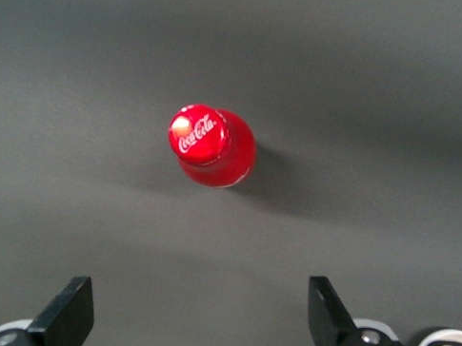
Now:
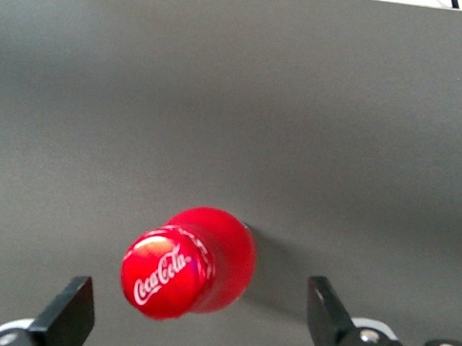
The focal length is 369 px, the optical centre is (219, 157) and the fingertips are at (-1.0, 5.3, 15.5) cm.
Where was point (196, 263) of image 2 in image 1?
[219, 129]
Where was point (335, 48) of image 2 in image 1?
out of view
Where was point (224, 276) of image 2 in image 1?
[234, 155]
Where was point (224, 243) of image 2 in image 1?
[235, 132]
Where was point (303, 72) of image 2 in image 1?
[297, 4]
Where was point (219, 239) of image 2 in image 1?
[233, 125]
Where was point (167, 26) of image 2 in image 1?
out of view
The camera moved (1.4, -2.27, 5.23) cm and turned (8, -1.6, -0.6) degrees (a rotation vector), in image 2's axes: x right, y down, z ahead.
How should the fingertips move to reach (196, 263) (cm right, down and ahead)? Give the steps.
Same point in image 1: (219, 129)
Lens distortion: small
With the camera's turn undone = (219, 129) rotated by (-8, 1.6, 0.6) degrees = (229, 181)
Disparity in y = 181 - 263 = -82 px
Pixels from centre = 181 - 157 = 24 px
Depth = (focal length * move down - pixels from centre * move ahead) / disparity = (369 * (-2.27) - 24 * 5.23) / (-82) = (-837.63 - 125.52) / (-82) = -963.15 / (-82) = 11.7 cm
Right of the camera = (x - centre x) * depth / focal length = (196 - 219) * 11.7 / 369 = -0.7 cm
Down from the camera = (y - centre y) * depth / focal length = (263 - 157) * 11.7 / 369 = 3.4 cm
From the fingertips = (right, down, depth) - fingertips = (-0.7, 3.4, 11.7) - (-1.0, 5.3, 15.5) = (0.3, -1.9, -3.8) cm
Between the fingers? no
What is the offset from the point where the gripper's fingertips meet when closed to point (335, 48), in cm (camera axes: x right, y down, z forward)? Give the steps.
Same point in image 1: out of view, so can't triangulate
Depth by eye ~ 31.6 cm
Right of the camera ~ 10.0 cm
Down from the camera ~ -9.5 cm
From the fingertips = (right, down, depth) - fingertips = (10.0, -9.5, 31.6) - (-1.0, 5.3, 15.5) = (11.0, -14.8, 16.1) cm
Between the fingers? no
